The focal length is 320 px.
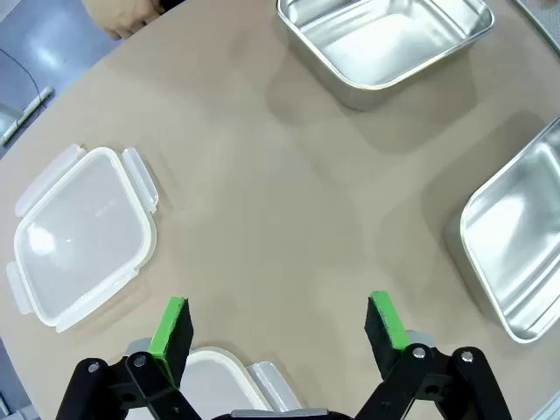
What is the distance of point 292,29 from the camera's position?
0.712 feet

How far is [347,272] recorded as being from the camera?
0.25 metres

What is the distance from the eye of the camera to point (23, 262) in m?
0.28

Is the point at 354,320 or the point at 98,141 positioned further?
the point at 98,141

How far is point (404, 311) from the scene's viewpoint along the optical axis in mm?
238

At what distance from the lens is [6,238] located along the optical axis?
0.946 feet

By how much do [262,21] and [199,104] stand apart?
11.0cm

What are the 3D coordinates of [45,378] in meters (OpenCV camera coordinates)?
(-0.278, 0.193, 0.265)

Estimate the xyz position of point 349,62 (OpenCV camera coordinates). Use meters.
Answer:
(0.064, -0.141, 0.266)

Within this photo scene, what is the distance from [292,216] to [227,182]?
0.06 m

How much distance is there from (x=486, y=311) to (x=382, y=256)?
110 millimetres

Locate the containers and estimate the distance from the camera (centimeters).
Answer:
(385, 38), 26.6 centimeters

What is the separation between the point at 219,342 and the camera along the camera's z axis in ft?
0.82

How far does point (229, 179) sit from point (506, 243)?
25.0cm

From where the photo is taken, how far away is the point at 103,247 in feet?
0.87

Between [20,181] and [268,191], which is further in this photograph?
[20,181]

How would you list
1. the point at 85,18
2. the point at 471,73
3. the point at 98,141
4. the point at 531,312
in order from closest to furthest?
the point at 531,312
the point at 471,73
the point at 98,141
the point at 85,18

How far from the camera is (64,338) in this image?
266 mm
